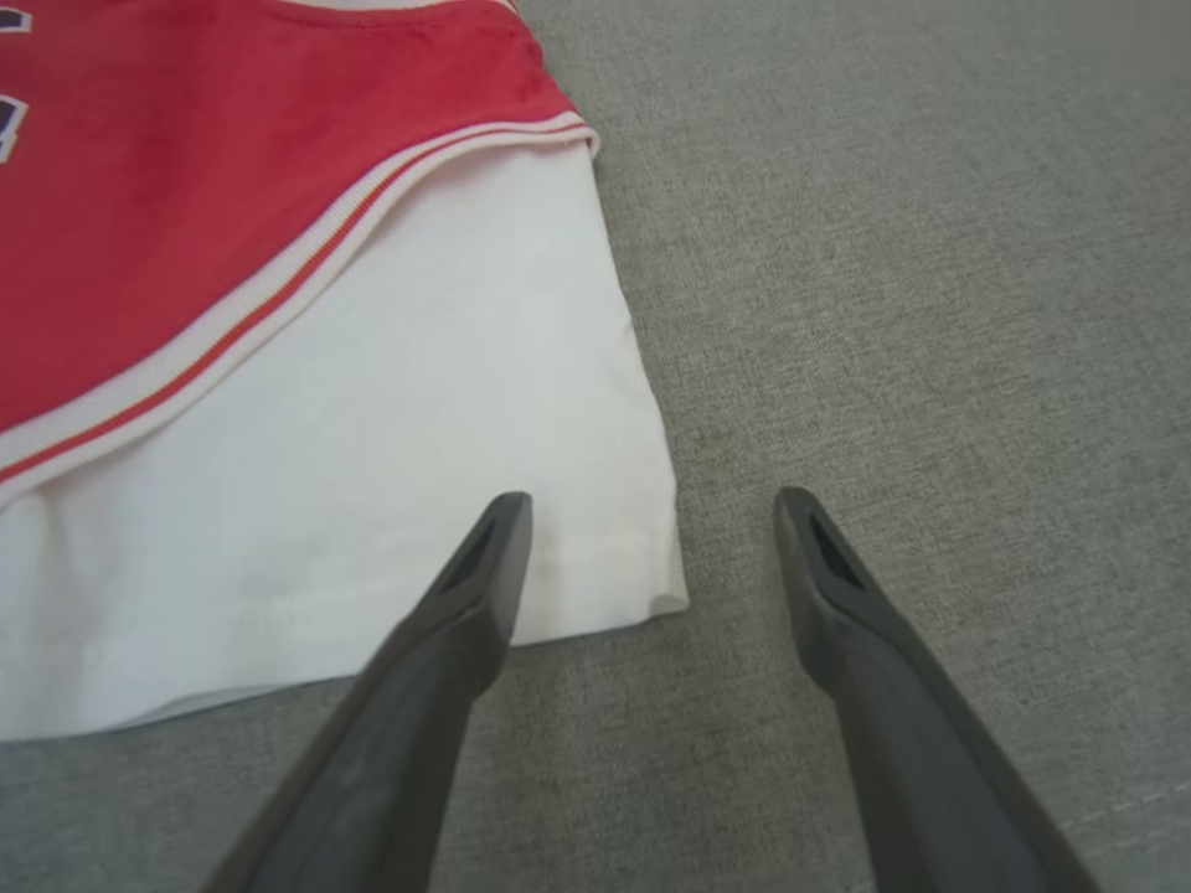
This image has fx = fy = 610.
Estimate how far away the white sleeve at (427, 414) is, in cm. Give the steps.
Actual size ≈ 12.6 cm
Edges: (25, 495), (644, 371)
Apparent size = √((644 − 25)² + (495 − 371)²) = 631 px
Distance from the camera = focal length × actual size ÷ apparent size = 610 × 12.6 ÷ 631 = 12.2 cm
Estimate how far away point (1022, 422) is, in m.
0.121
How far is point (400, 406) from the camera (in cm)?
12.7
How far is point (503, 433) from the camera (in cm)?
12.3
